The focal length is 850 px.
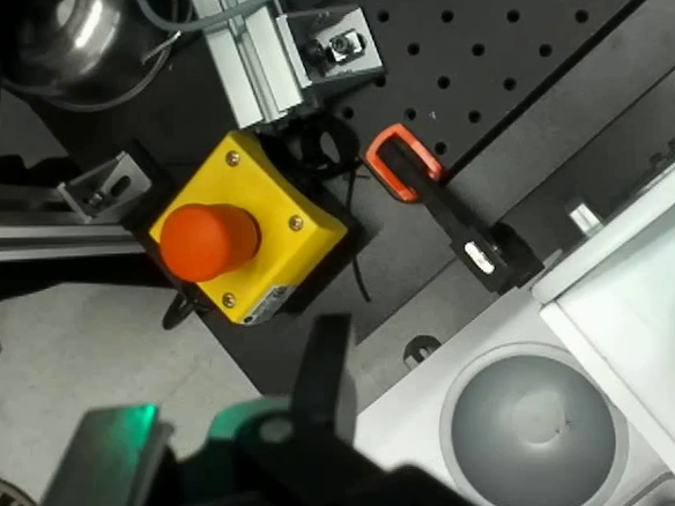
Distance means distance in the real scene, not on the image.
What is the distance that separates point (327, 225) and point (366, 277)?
0.058m

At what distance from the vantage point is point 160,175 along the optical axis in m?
0.531

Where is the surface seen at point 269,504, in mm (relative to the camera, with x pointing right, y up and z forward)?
(-9, -32, 111)

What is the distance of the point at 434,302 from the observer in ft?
3.980

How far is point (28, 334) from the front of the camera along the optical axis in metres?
1.446

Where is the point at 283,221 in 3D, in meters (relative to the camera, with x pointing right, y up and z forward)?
(-0.027, 0.016, 0.442)

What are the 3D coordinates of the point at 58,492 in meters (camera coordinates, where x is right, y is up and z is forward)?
(-0.033, -0.028, 0.105)

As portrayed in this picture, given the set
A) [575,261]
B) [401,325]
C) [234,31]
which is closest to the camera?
[575,261]

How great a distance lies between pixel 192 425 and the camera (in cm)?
135.9

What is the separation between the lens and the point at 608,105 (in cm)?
44.3

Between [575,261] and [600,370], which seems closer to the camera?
[575,261]

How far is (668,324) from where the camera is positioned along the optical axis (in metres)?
0.338

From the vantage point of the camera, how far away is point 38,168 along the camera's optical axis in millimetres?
554

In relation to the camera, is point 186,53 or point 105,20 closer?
point 105,20

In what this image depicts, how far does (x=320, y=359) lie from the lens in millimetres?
136

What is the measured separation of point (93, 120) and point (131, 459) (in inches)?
18.38

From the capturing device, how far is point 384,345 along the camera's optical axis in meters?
1.244

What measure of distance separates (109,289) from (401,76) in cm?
102.7

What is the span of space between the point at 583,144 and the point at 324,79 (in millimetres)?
143

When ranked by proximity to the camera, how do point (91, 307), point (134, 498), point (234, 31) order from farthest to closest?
point (91, 307), point (234, 31), point (134, 498)

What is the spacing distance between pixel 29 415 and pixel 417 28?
3.916 ft

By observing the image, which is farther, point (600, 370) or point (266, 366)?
point (266, 366)

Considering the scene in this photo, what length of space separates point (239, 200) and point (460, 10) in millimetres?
156
